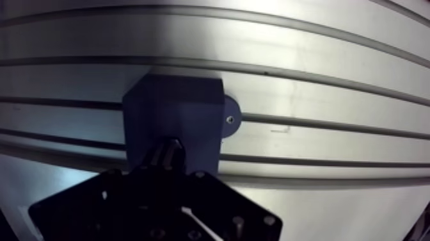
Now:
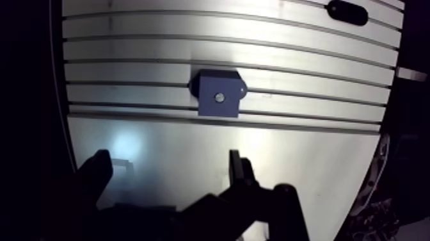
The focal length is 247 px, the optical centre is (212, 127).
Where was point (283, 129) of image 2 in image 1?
[306, 187]
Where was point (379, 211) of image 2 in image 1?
hidden
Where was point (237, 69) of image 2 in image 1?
[222, 75]
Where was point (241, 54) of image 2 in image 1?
[230, 44]
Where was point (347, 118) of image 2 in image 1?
[405, 163]
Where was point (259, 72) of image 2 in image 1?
[267, 82]
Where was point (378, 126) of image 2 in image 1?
out of view
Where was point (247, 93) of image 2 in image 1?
[242, 124]
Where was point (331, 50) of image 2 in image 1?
[400, 46]
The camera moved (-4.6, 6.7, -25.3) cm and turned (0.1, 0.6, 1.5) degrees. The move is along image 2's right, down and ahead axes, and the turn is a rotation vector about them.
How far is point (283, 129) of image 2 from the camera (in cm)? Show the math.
Match in image 1: (306, 187)
Lens distortion: too large to triangulate
Estimated depth ≈ 53.4 cm
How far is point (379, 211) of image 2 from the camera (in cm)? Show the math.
Match in image 1: hidden, so can't triangulate
Estimated depth ≈ 178.8 cm
